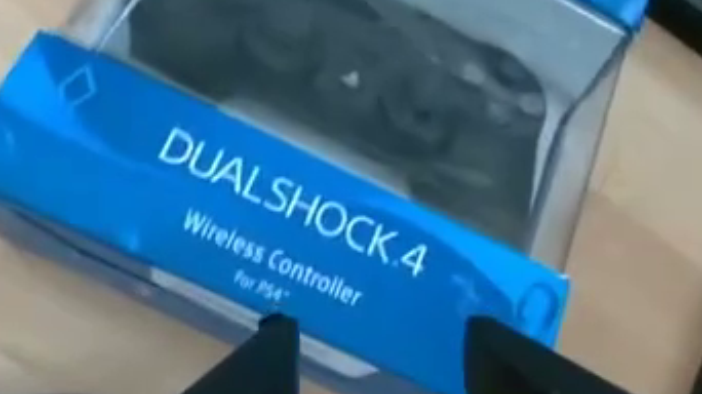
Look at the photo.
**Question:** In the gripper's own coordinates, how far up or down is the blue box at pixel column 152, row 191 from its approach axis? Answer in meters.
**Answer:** Should be 0.003 m up.

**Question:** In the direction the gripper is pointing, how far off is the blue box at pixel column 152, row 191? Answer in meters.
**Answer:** 0.075 m or so.

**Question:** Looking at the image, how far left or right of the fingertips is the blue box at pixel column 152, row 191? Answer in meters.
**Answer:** From here, 0.058 m left.

